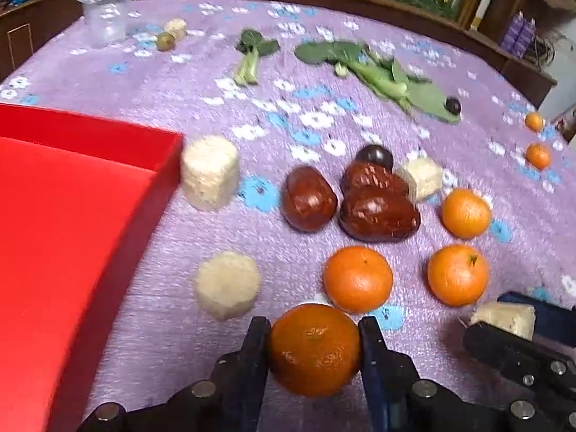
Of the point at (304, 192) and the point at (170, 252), the point at (170, 252) is lower.
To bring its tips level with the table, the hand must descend 2.2 cm.
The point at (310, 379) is 3.9 cm above the table.
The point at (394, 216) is 2.1 cm above the table.
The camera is 14.3 cm above the table.
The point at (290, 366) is 3.8 cm above the table.
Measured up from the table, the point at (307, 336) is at 4.4 cm.
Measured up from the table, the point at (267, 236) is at 0.0 cm.
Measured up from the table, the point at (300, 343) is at 4.3 cm.
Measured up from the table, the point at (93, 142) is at 1.6 cm.
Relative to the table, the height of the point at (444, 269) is 2.1 cm.
